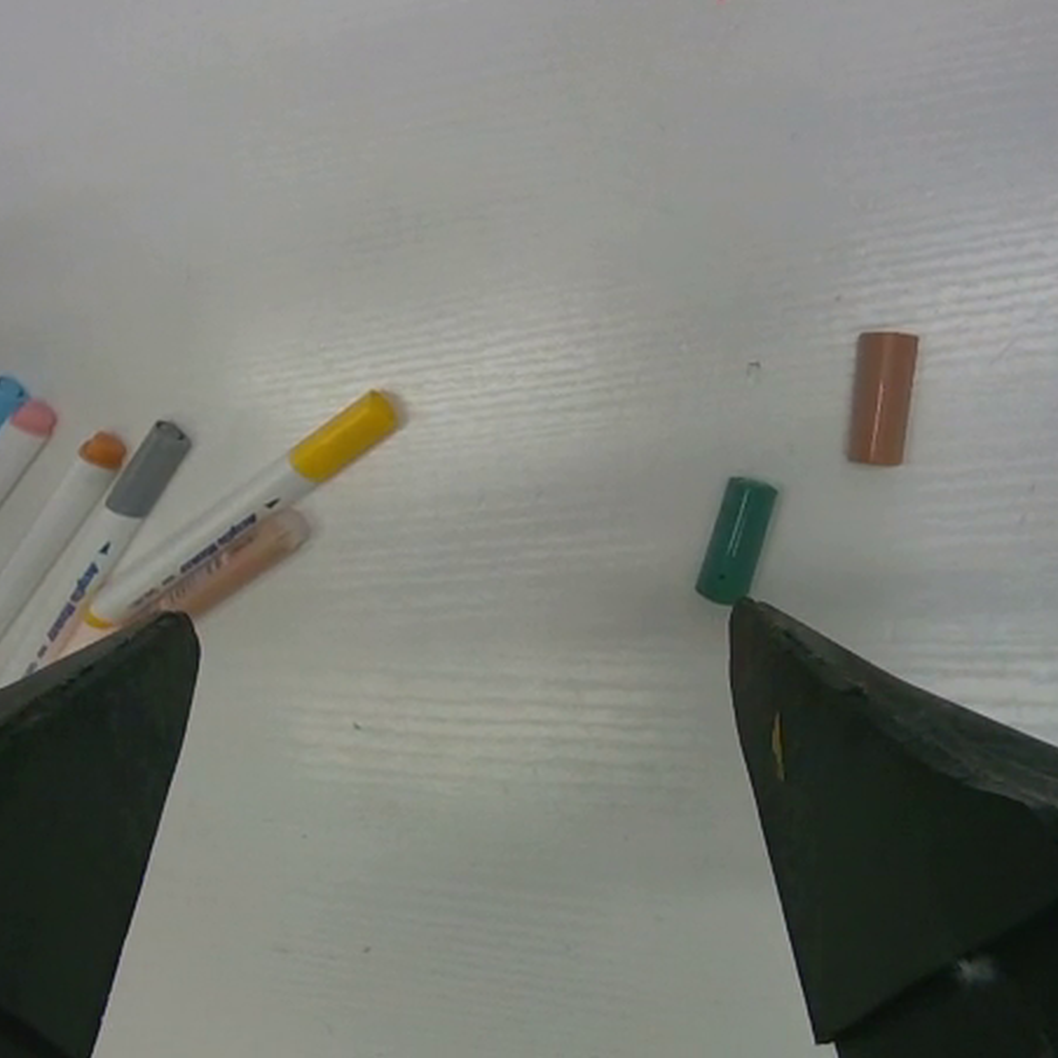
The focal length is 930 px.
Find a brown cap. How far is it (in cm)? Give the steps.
Location: (885, 354)
Edge pixels: (877, 465), (889, 332)
Apparent span = √((889 - 877)² + (465 - 332)²) = 134 px
Real span ≈ 3.0 cm
Distance from the camera = focal length · real span / apparent span = 930 · 3.0 / 134 = 20.8 cm
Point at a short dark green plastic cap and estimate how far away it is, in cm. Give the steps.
Location: (738, 534)
Edge pixels: (718, 603), (756, 480)
Apparent span = √((756 - 718)² + (603 - 480)²) = 129 px
Real span ≈ 3.1 cm
Distance from the camera = focal length · real span / apparent span = 930 · 3.1 / 129 = 22.3 cm
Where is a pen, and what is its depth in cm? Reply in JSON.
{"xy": [371, 420], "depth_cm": 25.2}
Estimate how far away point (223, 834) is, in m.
0.290
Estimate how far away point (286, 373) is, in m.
0.267
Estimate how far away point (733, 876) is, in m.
0.239
